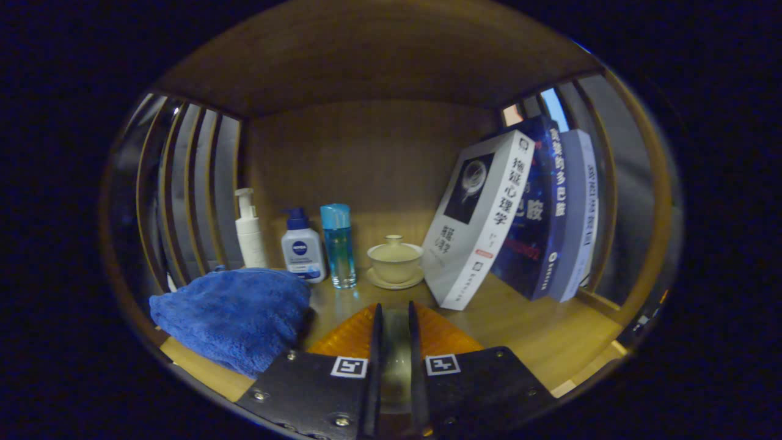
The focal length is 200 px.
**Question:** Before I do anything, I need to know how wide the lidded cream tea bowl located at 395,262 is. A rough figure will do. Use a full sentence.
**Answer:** In reality, the lidded cream tea bowl located at 395,262 is 7 cm wide.

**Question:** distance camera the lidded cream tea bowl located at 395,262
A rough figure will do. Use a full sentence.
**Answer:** Measured from the camera, the lidded cream tea bowl located at 395,262 is 25 cm away.

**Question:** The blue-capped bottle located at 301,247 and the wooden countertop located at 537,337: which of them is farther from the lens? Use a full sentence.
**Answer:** Ranking the blue-capped bottle located at 301,247 and the wooden countertop located at 537,337 by depth, the farther comes out as the blue-capped bottle.

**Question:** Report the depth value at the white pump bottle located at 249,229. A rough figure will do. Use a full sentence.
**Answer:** The distance between the lens and the white pump bottle located at 249,229 is 26 cm.

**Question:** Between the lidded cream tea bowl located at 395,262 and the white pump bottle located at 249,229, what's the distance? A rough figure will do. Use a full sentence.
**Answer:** In the real scene, the lidded cream tea bowl located at 395,262 and the white pump bottle located at 249,229 are separated by 24 cm, point to point.

